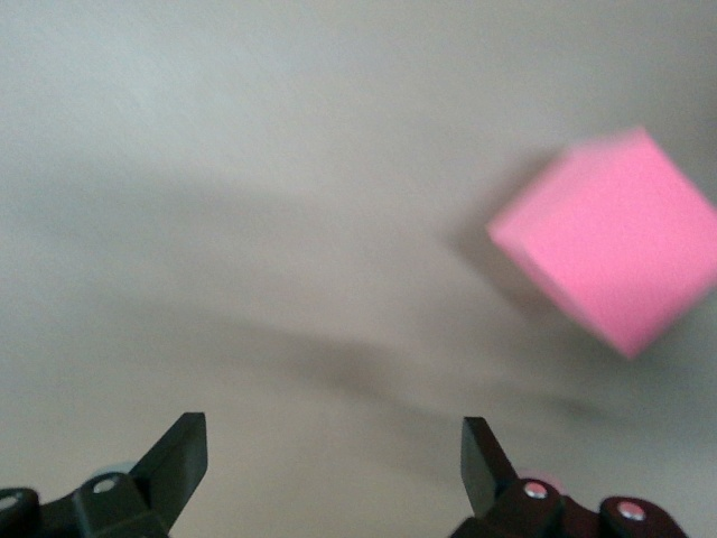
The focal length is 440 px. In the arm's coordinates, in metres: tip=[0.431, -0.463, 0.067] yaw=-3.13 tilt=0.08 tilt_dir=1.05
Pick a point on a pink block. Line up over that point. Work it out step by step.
Pink block: at (611, 230)
Where the gripper would land: (348, 365)
Offset right in the image ~ 0.107 m
Offset up in the image ~ 0.077 m
Image right, in the arm's axes = (cos(yaw), sin(yaw)) = (cos(-3.13), sin(-3.13)) = (-1.000, -0.012)
Image up, in the arm's axes = (-sin(yaw), cos(yaw)) = (0.012, -1.000)
Move = offset right * image right + offset up * image up = 0.107 * (-1.000, -0.012) + 0.077 * (0.012, -1.000) = (-0.106, -0.078) m
Goal = tip + move = (0.431, -0.463) + (-0.106, -0.078) = (0.325, -0.541) m
Distance to move = sqrt((-0.106)**2 + (-0.078)**2) = 0.132 m
Lined up before moving (within 0.02 m)? 0.132 >= 0.02, so no
